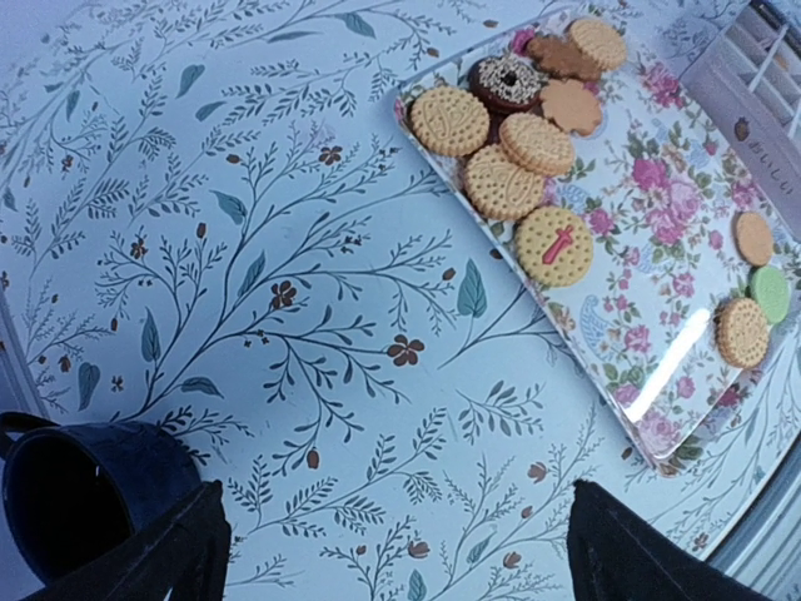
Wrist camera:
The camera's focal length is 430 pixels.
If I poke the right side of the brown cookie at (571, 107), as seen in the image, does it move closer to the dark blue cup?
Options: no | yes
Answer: yes
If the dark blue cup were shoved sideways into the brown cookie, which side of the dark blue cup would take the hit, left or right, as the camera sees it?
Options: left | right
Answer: right
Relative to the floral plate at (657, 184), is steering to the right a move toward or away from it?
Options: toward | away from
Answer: toward
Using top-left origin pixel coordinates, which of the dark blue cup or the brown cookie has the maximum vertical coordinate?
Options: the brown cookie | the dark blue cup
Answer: the dark blue cup
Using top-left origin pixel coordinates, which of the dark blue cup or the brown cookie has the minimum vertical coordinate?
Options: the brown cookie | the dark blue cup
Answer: the brown cookie
